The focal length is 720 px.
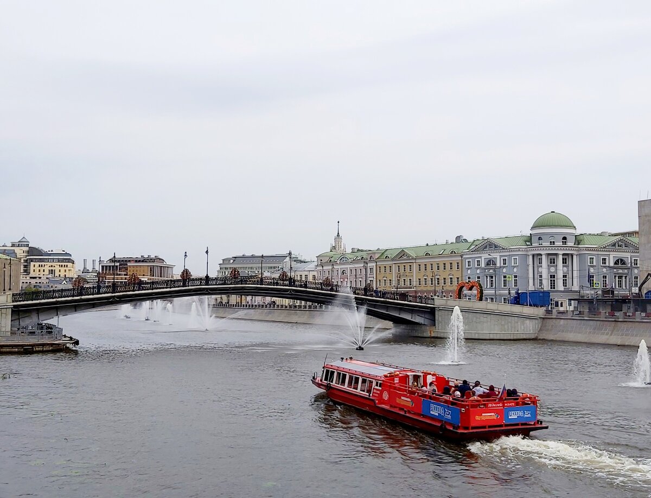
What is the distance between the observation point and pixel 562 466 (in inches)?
1085

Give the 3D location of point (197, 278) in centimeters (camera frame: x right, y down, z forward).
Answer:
(-1374, 318, 7775)

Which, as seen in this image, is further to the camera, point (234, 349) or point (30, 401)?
point (234, 349)

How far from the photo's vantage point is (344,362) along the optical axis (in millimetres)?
43844

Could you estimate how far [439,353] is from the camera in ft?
227

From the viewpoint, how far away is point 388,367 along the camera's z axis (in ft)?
134

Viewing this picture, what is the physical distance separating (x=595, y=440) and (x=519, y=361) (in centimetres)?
3001

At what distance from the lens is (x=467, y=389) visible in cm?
3300

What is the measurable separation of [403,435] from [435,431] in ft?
5.37

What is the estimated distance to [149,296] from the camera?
77.1 m

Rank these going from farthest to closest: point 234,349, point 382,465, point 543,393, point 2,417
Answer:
point 234,349
point 543,393
point 2,417
point 382,465

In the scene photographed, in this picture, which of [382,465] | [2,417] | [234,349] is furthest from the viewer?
[234,349]

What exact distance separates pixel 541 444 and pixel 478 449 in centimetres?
269

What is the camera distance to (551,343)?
260 feet

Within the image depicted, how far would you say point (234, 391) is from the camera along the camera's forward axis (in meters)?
44.5

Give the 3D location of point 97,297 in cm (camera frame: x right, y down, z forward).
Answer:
(-2278, 480, 7219)

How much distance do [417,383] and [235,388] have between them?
1368cm

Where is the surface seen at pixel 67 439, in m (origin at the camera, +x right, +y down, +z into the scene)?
(-11.40, 8.41, 31.95)

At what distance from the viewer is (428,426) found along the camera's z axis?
32719mm

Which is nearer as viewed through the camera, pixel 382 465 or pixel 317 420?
pixel 382 465

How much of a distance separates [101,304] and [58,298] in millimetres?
4882

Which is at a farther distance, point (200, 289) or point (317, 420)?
point (200, 289)

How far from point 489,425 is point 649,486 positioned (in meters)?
7.20
